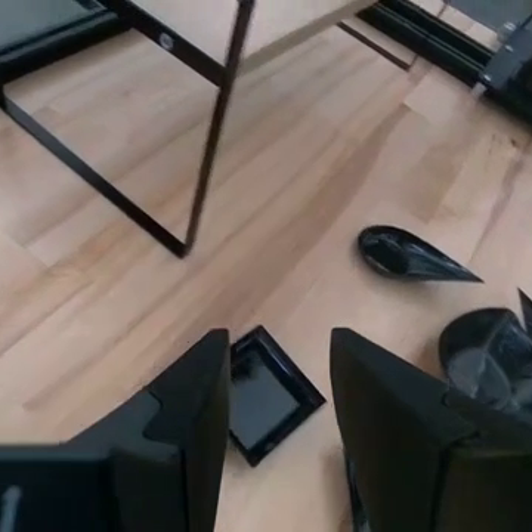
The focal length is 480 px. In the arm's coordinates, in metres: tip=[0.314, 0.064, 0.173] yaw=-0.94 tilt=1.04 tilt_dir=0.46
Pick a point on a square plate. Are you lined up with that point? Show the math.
Square plate: at (274, 396)
Going straight down, the gripper lands at: (166, 515)
Gap right in the picture ≈ 0.057 m
Gap up in the picture ≈ 0.066 m
Picture right, in the arm's axes = (cos(yaw), sin(yaw)) = (cos(-0.94), sin(-0.94)) = (0.590, -0.808)
Picture up, in the arm's axes = (-sin(yaw), cos(yaw)) = (0.808, 0.590)
Move = gap right × picture right + gap up × picture up = 0.057 × (0.590, -0.808) + 0.066 × (0.808, 0.590) = (0.087, -0.007) m
Target = tip + move = (0.314, 0.064) + (0.087, -0.007) = (0.401, 0.057) m
Distance to move = √(0.087² + (-0.007)²) = 0.087 m
Lined up (within 0.02 m)? 0.087 ≥ 0.02, so no
